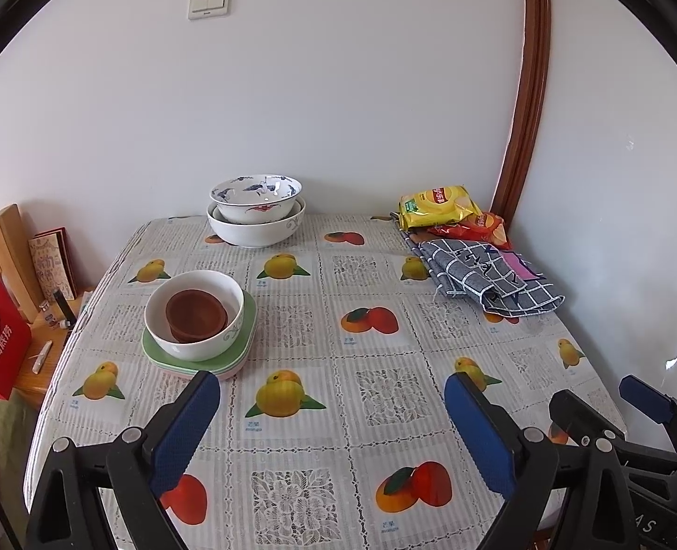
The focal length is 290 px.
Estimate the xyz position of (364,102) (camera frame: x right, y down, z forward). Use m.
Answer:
(0.060, -0.392, 0.568)

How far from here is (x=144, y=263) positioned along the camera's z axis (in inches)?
18.14

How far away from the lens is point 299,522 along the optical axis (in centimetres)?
18.6

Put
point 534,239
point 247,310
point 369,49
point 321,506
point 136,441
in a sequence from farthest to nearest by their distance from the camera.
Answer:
point 534,239 > point 369,49 > point 247,310 > point 321,506 > point 136,441

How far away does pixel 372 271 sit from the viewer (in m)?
0.51

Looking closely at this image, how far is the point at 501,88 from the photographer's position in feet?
1.86

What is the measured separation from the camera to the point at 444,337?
0.40 m

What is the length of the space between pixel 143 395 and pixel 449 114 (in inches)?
32.39

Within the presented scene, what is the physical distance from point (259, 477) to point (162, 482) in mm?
213

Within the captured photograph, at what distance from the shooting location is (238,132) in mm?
555

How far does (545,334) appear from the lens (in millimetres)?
422

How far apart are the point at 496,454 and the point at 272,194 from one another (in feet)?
2.02

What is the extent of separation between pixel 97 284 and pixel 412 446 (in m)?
0.92

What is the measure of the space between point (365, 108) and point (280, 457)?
26.16 inches

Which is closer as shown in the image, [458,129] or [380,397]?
[380,397]

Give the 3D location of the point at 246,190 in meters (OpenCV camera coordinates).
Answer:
(-0.200, -0.186, 0.592)

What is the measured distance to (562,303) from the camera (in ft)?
1.86

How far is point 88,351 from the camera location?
28.7 cm

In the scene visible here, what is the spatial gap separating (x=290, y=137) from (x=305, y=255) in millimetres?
285

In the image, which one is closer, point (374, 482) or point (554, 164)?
point (374, 482)

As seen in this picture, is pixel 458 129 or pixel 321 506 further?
pixel 458 129

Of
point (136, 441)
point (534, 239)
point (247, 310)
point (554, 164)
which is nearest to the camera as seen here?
point (136, 441)

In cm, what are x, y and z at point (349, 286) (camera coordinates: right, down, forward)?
(1.8, 1.9, 47.0)
